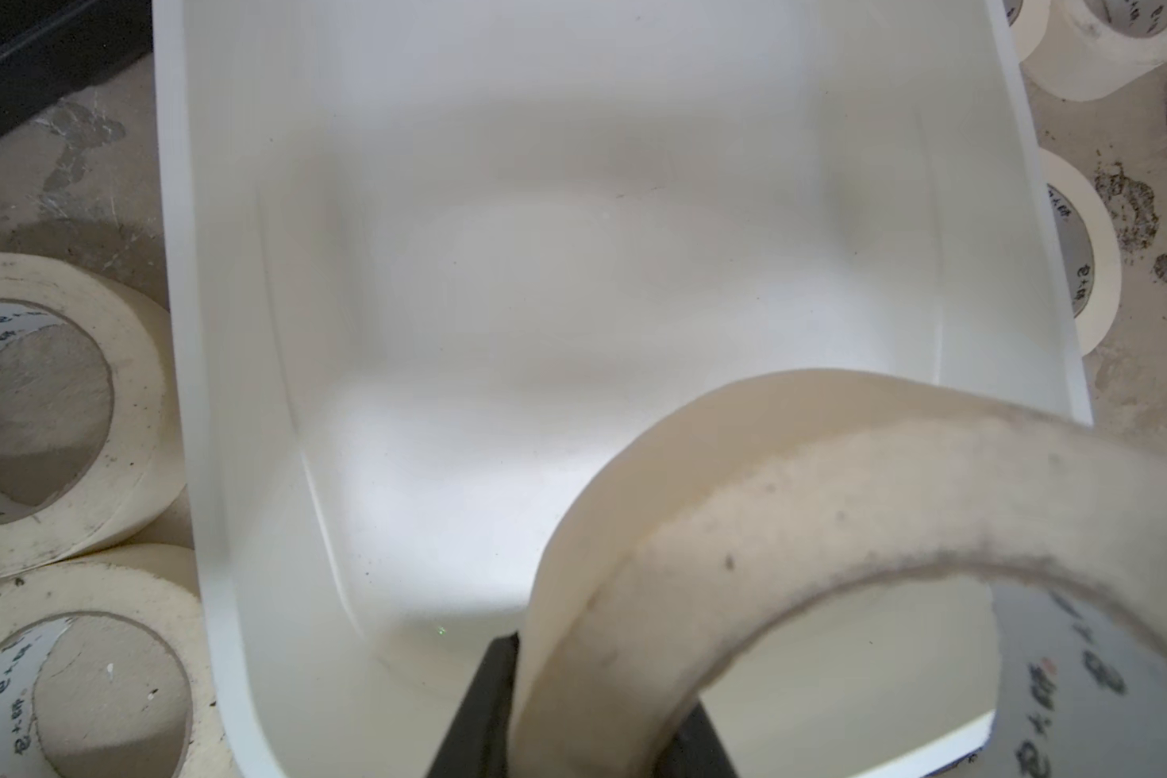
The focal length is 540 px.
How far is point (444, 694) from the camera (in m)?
0.23
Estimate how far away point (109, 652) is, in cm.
22.8
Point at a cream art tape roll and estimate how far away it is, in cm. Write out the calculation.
Pixel: (1085, 229)
Edges: (1071, 166), (1107, 334)
Span in pixels = √((1107 − 1071)² + (334 − 166)²) = 172 px
Real span ≈ 9.0 cm
Distance from the camera = focal length × real span ÷ span in pixels = 540 × 9.0 ÷ 172 = 28.3 cm
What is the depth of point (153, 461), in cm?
21.0
